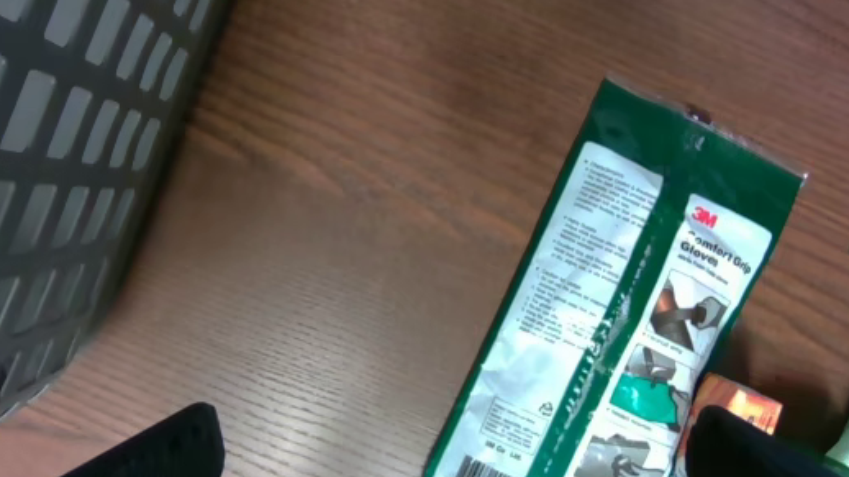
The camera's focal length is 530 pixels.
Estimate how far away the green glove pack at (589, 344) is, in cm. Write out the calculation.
Real span ~ 12.2 cm
Edges: (501, 305), (693, 391)
Span in pixels = sqrt((693 - 501)**2 + (391 - 305)**2) = 210 px
Distance = focal length * real span / span in pixels = 530 * 12.2 / 210 = 30.8 cm
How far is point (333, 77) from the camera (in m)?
0.308
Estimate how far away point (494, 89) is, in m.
0.314
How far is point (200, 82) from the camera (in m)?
0.304
